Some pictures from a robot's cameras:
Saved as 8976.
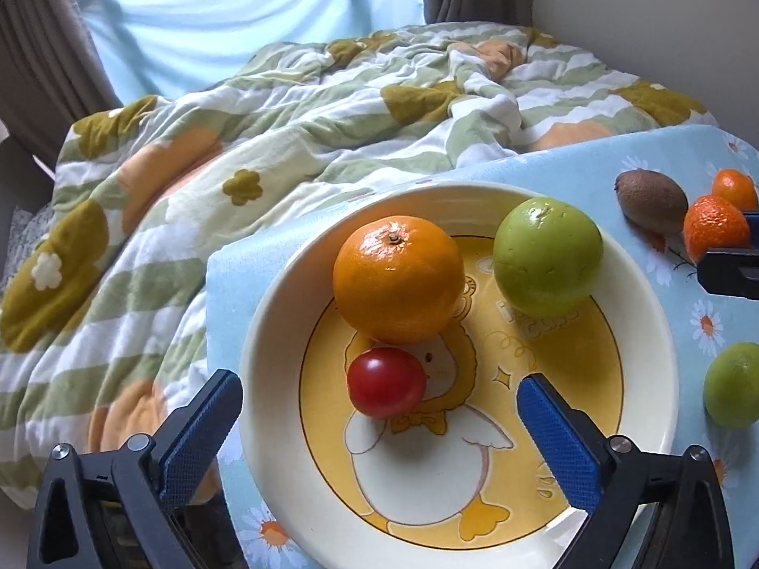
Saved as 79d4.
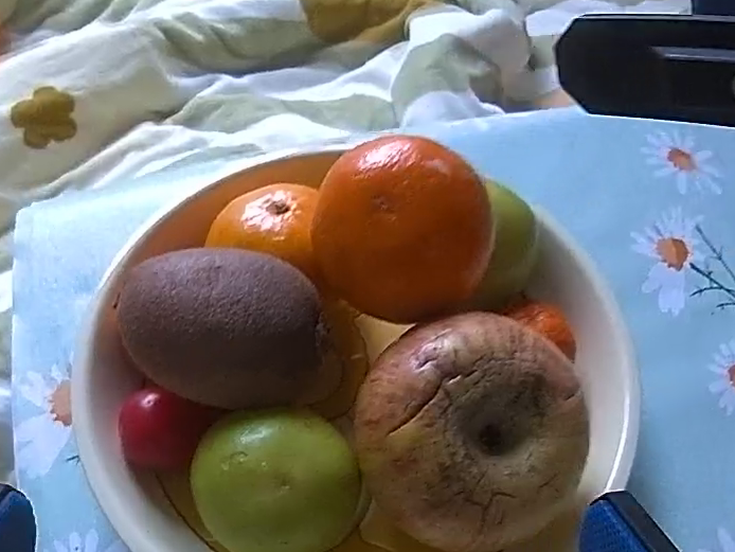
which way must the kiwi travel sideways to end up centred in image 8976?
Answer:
left
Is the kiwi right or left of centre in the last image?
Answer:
left
